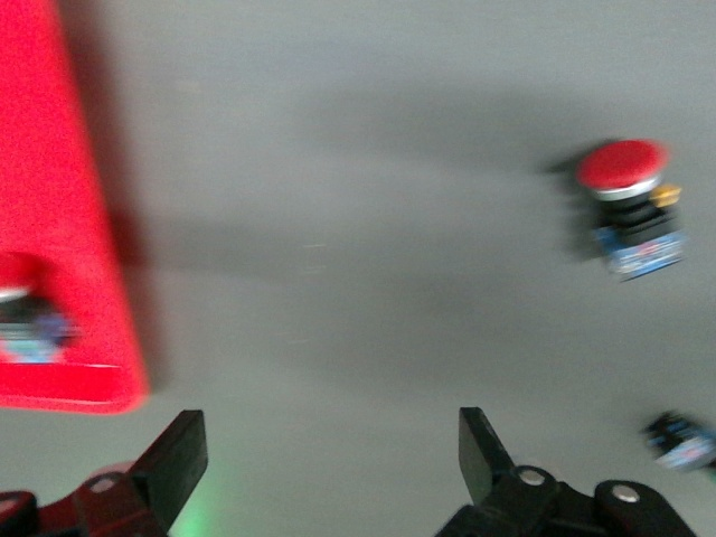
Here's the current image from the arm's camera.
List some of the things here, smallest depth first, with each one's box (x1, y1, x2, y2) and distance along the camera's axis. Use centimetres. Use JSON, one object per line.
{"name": "small bottle with red cap", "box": [577, 140, 682, 276], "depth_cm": 24.6}
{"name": "red plastic tray", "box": [0, 0, 148, 414], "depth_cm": 27.2}
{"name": "small bottle with red cap", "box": [0, 253, 73, 364], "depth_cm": 29.2}

